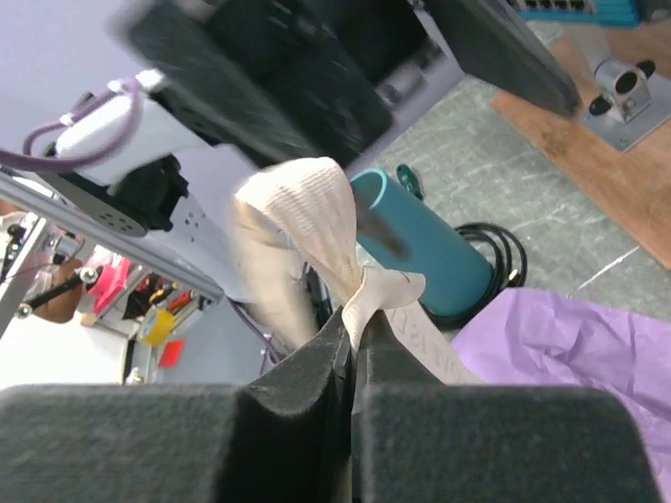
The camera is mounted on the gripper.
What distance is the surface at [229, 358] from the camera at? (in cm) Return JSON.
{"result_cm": 92.1}

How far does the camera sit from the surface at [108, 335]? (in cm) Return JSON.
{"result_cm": 333.7}

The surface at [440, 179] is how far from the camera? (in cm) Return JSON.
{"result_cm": 73.9}

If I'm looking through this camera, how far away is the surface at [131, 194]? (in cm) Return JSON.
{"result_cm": 49.2}

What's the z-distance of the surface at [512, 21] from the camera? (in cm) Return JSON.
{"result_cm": 14.3}

